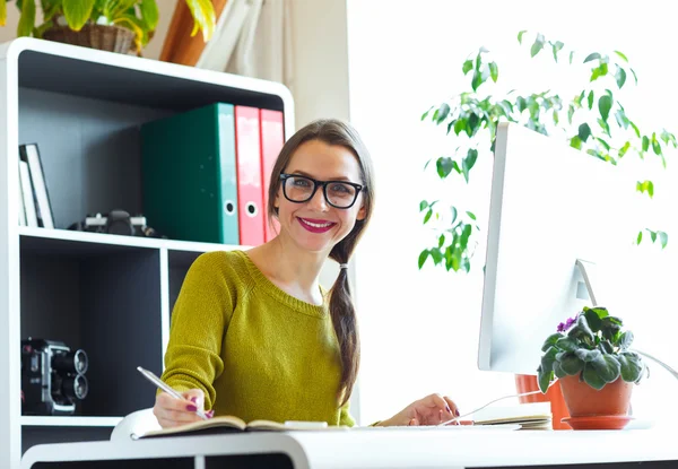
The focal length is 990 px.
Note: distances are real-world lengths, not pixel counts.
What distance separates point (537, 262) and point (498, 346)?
0.48ft

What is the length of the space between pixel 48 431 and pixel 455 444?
5.97 ft

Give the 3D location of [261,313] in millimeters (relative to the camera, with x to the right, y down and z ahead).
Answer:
(-140, 143, 1781)

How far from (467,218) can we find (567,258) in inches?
57.5

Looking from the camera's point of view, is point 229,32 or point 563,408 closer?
point 563,408

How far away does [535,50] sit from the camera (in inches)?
102

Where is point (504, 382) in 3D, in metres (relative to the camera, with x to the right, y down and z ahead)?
(0.52, 0.46, 3.08)

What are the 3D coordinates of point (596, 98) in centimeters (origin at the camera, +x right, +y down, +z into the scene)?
(73, -39, 282)

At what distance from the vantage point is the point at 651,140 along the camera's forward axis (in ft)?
8.25

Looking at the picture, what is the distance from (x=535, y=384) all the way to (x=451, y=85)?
1.29m

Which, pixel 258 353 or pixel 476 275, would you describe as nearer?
pixel 258 353

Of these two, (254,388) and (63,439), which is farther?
(63,439)

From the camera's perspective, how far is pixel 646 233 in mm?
2559

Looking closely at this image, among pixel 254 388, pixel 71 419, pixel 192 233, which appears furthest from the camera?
pixel 192 233

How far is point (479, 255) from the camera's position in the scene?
9.96 ft

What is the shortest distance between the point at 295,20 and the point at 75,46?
2.77ft

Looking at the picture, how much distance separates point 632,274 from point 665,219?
1005mm

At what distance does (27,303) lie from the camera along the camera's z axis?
275cm

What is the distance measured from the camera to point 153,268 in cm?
269

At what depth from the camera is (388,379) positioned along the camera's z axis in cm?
306

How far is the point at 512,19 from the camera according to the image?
10.00 feet

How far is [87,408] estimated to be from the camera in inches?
109

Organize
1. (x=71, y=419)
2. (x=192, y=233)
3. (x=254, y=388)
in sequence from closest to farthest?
(x=254, y=388) → (x=71, y=419) → (x=192, y=233)
